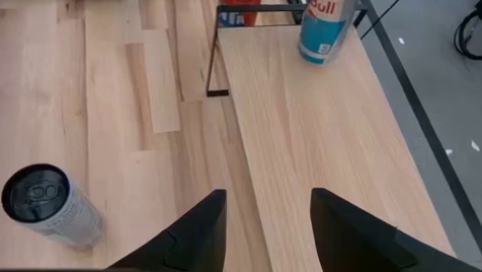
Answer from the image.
Question for the scene: gripper goes 70mm ahead in its facing direction — is the can @ (47, 204) still beyond it?
Answer:
yes
In this picture, the can @ (47, 204) is left of the gripper or right?
Answer:
left
Using the camera on the wrist, should the hand be nudged up or down to point right at the can @ (47, 204)?
Answer:
down
